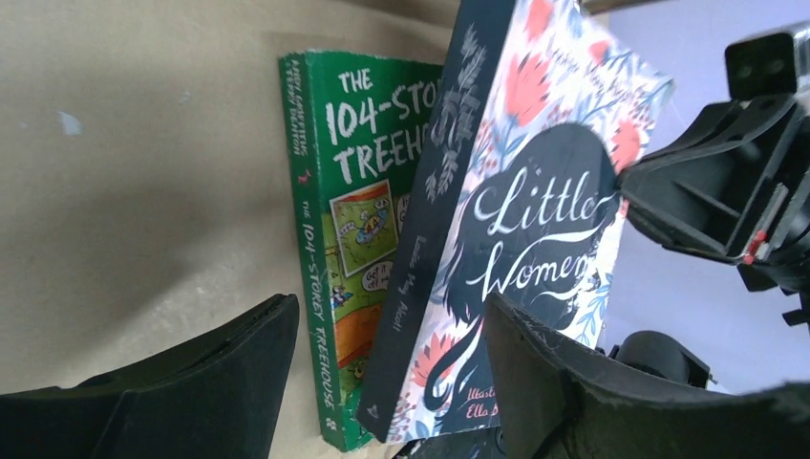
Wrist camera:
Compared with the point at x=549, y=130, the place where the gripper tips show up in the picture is lower.
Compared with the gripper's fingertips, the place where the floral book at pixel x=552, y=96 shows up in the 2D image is higher.
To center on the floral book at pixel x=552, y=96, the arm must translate right.
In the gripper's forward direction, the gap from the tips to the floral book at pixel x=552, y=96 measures 7.7 centimetres.
